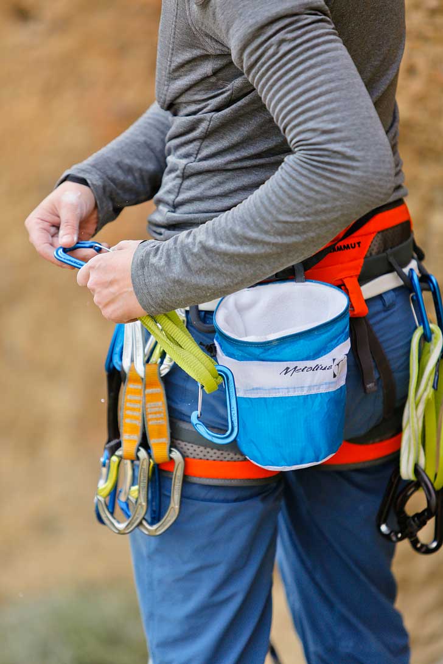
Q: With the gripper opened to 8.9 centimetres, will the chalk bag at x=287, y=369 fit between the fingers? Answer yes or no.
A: no
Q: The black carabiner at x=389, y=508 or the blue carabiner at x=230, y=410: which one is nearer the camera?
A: blue carabiner
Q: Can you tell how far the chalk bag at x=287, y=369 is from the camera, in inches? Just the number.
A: 43.8
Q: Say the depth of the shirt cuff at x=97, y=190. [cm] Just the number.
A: 130.0
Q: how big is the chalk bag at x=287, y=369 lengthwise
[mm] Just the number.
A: 189
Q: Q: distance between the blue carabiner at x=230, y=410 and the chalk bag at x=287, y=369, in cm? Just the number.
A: 7.0
